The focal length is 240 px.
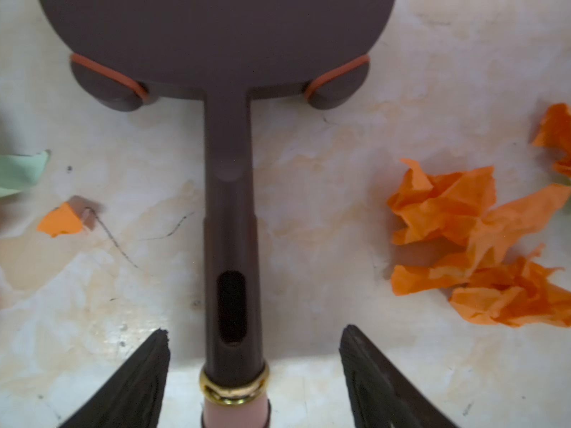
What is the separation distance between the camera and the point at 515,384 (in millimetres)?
148

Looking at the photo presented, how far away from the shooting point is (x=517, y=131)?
141 millimetres

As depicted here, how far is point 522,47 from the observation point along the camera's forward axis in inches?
5.50

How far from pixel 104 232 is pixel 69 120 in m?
0.051

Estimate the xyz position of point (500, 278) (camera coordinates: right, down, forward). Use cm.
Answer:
(10.2, 2.8, 13.3)

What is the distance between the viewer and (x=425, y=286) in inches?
4.99

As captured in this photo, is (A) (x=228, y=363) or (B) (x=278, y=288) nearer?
(A) (x=228, y=363)

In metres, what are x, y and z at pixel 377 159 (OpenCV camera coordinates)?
(0.045, -0.026, 0.127)

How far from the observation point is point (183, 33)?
0.272 feet

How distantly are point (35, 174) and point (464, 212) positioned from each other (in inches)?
7.88

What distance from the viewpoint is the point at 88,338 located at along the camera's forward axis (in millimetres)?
104

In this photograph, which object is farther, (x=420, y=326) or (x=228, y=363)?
(x=420, y=326)

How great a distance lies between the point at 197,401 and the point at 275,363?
4.1 cm

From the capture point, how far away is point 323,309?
0.126 metres

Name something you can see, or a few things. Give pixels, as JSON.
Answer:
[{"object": "brush", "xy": [225, 222]}]

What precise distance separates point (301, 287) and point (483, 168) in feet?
0.318

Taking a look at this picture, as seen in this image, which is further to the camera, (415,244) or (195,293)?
(415,244)

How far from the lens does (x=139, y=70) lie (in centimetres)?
8.1
